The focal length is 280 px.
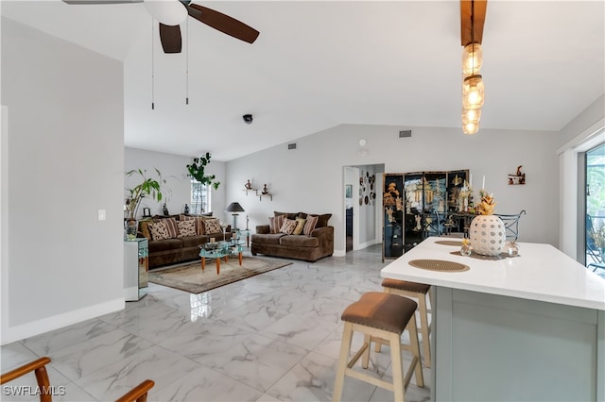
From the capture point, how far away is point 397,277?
1420mm

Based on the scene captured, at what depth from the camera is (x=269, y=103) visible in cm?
488

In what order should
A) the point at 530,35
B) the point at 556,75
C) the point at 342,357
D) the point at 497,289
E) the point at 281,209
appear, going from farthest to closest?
the point at 281,209 > the point at 556,75 > the point at 530,35 > the point at 342,357 > the point at 497,289

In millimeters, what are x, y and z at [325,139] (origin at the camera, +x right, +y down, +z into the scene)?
(542, -1449, 6660)

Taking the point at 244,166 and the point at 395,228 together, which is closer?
the point at 395,228

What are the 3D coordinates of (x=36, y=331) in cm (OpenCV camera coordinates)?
(-251, 123, 268)

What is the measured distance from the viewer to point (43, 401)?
1.13 metres

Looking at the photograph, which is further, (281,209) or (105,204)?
(281,209)

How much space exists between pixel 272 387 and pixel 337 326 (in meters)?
1.08

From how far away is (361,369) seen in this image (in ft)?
7.04

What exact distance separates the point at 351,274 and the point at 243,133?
3.78 metres

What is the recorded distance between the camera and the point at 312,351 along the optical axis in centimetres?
237

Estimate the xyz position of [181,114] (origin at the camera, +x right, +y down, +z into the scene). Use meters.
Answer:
(-2.15, -1.53, 5.04)

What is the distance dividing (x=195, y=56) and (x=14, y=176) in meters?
2.20

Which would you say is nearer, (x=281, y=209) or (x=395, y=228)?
(x=395, y=228)

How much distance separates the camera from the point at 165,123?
531 centimetres

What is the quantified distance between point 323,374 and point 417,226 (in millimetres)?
4143

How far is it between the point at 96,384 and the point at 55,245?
160 cm

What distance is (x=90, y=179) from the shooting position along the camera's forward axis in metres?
3.09

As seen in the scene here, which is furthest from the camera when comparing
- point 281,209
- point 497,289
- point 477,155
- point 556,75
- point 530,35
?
point 281,209

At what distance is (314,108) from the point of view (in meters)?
5.12

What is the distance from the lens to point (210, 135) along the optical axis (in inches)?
245

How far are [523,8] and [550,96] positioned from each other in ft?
5.61
